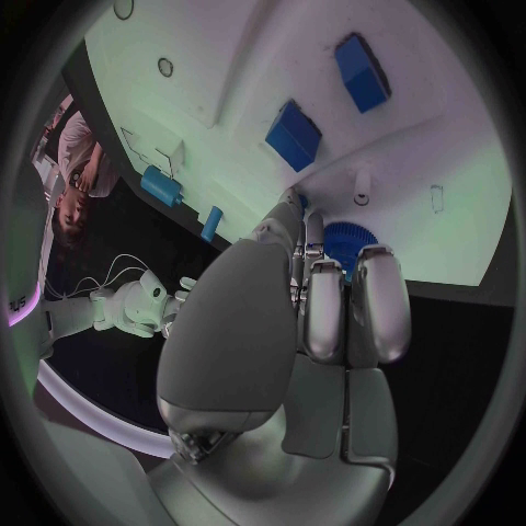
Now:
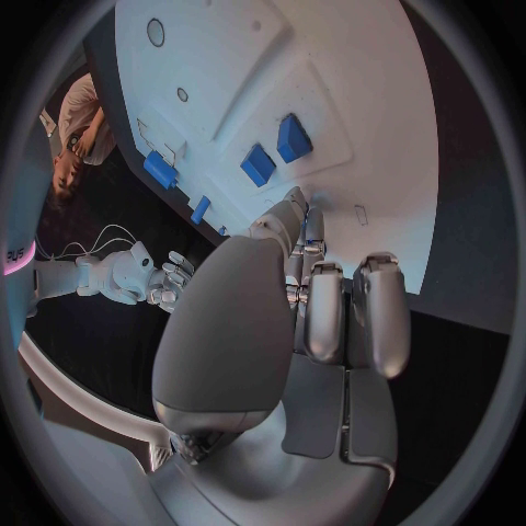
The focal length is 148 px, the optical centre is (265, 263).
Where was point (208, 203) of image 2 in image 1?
[220, 214]
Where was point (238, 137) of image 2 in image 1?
[254, 100]
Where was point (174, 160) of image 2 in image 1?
[171, 168]
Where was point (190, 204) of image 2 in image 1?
[199, 219]
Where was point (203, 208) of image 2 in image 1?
[214, 221]
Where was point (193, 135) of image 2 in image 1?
[189, 127]
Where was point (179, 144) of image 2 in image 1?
[173, 146]
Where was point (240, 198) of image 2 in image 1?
[261, 201]
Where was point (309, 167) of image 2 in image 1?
[382, 129]
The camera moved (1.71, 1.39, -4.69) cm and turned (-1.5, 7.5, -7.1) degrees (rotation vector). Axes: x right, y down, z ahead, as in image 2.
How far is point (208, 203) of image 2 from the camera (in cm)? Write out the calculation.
In image 1: (220, 214)
Lens distortion: too large to triangulate
Depth by eye: about 21.8 cm
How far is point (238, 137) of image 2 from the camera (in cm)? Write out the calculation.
In image 1: (254, 100)
Lens distortion: too large to triangulate
Depth by eye: about 10.1 cm
